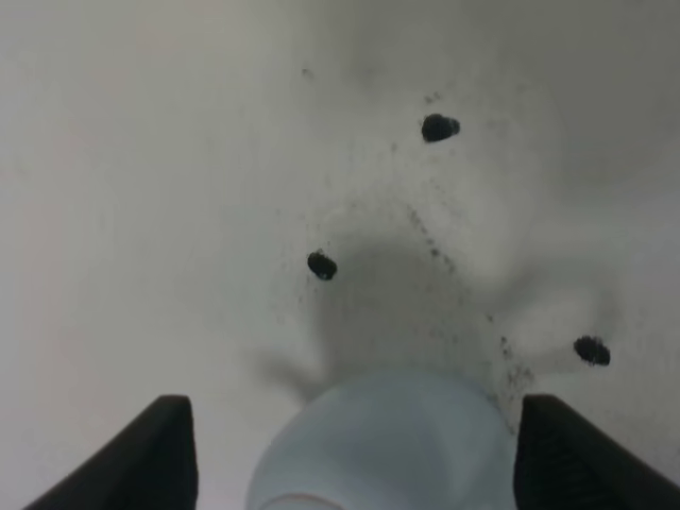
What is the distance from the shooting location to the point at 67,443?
0.354 m

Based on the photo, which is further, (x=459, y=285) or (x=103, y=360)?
(x=103, y=360)

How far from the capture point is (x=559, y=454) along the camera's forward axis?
0.098 m

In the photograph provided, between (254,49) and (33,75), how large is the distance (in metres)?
0.120

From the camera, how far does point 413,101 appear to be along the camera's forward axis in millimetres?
189

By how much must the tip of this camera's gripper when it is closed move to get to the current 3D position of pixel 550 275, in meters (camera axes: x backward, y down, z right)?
(-0.060, -0.026, 0.055)

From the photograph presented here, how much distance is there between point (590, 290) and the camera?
0.179 meters

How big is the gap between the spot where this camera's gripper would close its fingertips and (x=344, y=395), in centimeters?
6.2

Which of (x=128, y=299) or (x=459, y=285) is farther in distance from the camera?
(x=128, y=299)

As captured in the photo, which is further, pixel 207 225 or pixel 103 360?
pixel 103 360

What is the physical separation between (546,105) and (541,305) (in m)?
0.057

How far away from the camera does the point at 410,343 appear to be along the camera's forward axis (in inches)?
8.49

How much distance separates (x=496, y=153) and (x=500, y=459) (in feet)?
0.301

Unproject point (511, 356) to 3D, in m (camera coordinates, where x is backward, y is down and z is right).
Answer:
(-0.198, 0.030, 0.051)

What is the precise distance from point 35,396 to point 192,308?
0.148 m

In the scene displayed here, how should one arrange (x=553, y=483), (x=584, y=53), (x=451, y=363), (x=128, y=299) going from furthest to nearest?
1. (x=128, y=299)
2. (x=451, y=363)
3. (x=584, y=53)
4. (x=553, y=483)

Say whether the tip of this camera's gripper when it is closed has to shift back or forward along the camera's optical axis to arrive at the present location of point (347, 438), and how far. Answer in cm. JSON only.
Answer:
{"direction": "forward", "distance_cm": 3.9}

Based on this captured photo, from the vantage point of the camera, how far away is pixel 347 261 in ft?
0.718

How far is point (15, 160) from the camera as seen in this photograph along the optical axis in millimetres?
300

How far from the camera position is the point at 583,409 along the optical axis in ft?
0.627

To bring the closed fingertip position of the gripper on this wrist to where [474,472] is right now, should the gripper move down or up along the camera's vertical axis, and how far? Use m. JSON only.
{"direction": "down", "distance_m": 0.029}

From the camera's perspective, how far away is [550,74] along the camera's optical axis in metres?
0.168

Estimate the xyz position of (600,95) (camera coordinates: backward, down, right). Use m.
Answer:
(-0.163, -0.041, 0.064)

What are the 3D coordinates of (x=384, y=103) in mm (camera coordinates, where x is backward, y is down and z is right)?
(-195, -47, 12)

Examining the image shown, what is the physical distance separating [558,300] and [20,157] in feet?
0.800

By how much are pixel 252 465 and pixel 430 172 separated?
157mm

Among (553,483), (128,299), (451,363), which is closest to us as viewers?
(553,483)
